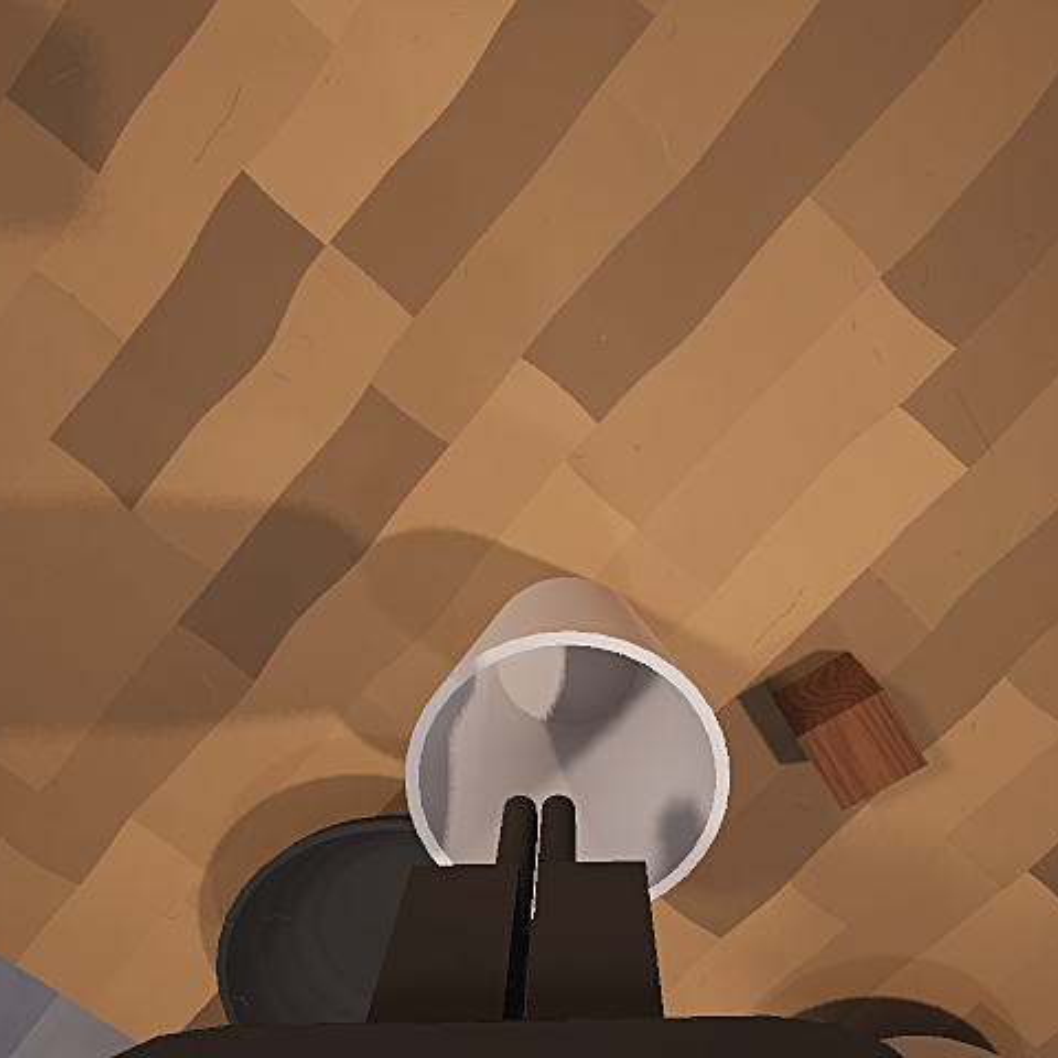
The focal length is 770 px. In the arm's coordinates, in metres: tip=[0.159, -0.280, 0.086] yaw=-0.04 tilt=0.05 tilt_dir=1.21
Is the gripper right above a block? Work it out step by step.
Block: at (849, 730)
Going straight down, the gripper lands at: (551, 624)
Offset right in the image ≈ 0.086 m
Offset up in the image ≈ -0.026 m
Image right, in the arm's axes = (cos(yaw), sin(yaw)) = (cos(-0.04), sin(-0.04)) = (0.999, -0.040)
Image up, in the arm's axes = (-sin(yaw), cos(yaw)) = (0.040, 0.999)
Move = offset right × image right + offset up × image up = 0.086 × (0.999, -0.040) + (-0.026) × (0.040, 0.999) = (0.085, -0.029) m
New position = tip + move = (0.159, -0.280) + (0.085, -0.029) = (0.244, -0.309) m
Distance to move = √(0.085² + (-0.029)²) = 0.090 m
Lined up (within 0.02 m)? 0.090 ≥ 0.02, so no
